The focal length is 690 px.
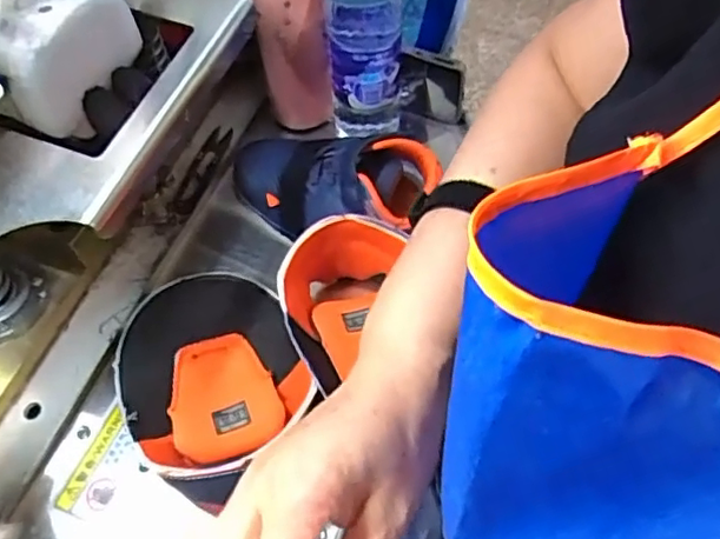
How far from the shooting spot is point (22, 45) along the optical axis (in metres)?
0.41

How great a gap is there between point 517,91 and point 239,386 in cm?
29.3

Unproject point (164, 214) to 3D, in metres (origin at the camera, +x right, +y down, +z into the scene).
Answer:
(-0.176, -0.050, 0.617)

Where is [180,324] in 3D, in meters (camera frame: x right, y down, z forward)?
(-0.143, 0.043, 0.554)

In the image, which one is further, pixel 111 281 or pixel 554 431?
pixel 111 281

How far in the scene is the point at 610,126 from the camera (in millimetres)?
253

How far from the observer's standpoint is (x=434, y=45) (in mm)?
600

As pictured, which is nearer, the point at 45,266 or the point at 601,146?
the point at 601,146

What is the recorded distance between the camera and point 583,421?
18.5 cm

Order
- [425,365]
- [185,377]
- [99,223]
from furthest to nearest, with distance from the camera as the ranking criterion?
1. [185,377]
2. [99,223]
3. [425,365]

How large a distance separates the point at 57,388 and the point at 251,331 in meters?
0.16

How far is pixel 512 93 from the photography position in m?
0.38

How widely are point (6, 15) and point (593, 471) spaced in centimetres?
41.6

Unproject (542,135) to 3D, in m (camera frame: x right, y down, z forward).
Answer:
(0.095, -0.070, 0.352)

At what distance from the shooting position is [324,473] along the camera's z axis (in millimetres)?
274

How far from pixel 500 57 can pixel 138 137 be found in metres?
1.61

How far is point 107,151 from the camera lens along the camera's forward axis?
42.2 centimetres

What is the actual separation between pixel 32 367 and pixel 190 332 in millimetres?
128

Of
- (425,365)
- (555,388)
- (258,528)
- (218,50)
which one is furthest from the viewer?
(218,50)

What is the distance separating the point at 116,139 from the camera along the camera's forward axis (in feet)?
1.39

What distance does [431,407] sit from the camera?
12.12 inches

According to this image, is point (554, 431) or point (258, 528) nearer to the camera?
point (554, 431)

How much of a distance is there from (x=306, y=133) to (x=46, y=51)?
29.7cm
